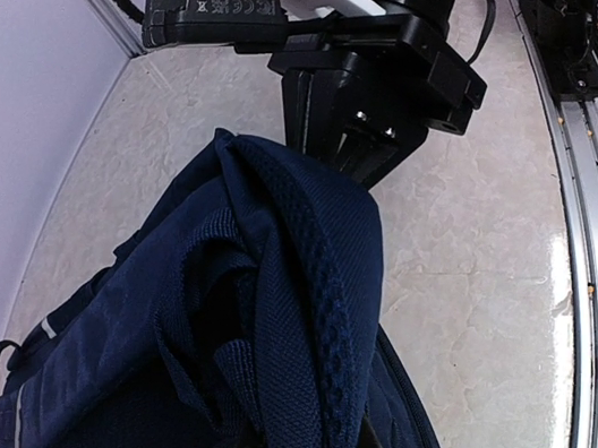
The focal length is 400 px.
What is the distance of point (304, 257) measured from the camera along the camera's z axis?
0.09 meters

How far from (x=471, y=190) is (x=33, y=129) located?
2.183 ft

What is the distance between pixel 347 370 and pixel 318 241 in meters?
0.03

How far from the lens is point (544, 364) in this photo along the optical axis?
254 mm

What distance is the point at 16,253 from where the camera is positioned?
1.781 feet

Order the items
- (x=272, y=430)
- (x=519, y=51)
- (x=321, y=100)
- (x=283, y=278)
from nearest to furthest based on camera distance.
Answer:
(x=272, y=430) → (x=283, y=278) → (x=321, y=100) → (x=519, y=51)

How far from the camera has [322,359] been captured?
8.0 centimetres

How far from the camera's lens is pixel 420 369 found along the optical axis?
290 millimetres

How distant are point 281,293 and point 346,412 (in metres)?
0.03

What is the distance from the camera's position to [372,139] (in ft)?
0.62

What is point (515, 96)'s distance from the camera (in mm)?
373

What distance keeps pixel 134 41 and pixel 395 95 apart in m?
0.78

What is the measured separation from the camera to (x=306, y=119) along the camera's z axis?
17.8 centimetres

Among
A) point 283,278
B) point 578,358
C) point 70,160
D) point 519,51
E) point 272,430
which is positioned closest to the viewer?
point 272,430

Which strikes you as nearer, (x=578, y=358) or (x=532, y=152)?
(x=578, y=358)

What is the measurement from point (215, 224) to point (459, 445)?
0.847ft

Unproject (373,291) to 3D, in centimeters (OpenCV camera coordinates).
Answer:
(1.9, 1.7, 9.8)

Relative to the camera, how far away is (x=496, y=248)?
0.31 meters

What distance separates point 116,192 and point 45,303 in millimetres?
191

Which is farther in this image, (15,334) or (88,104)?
(88,104)

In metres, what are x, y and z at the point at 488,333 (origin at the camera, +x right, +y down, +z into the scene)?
(0.149, 0.087, 0.283)

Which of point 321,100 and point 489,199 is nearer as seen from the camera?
point 321,100

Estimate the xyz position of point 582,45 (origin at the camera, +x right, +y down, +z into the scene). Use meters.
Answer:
(0.320, -0.197, 0.339)
